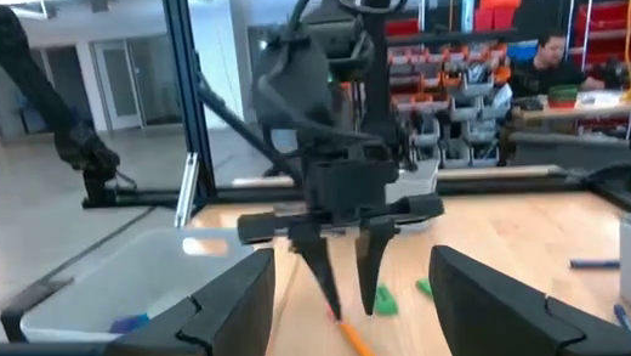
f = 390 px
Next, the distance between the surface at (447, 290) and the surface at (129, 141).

215 in

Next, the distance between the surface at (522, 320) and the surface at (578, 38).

182 in

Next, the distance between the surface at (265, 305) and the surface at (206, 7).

191 in

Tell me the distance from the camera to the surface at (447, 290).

4 in

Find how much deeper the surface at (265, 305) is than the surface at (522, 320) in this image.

1 in

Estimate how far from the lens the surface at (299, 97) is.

11 in

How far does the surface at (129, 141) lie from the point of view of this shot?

195 in

